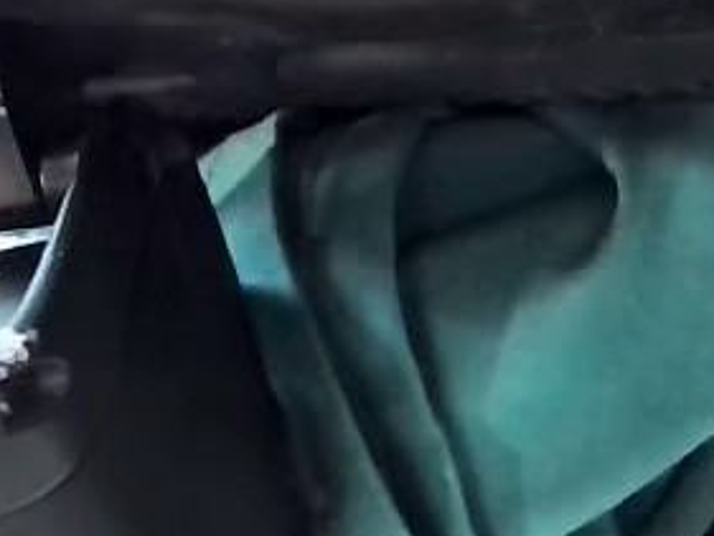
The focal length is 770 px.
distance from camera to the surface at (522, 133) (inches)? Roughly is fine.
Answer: 4 in
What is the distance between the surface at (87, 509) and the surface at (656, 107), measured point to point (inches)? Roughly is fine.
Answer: 3 in
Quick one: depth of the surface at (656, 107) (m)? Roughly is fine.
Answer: 0.09 m
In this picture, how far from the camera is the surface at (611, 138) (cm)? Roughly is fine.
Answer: 9 cm
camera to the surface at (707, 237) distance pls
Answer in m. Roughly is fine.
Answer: 0.09 m
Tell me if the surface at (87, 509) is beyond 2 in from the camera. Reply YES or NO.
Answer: YES
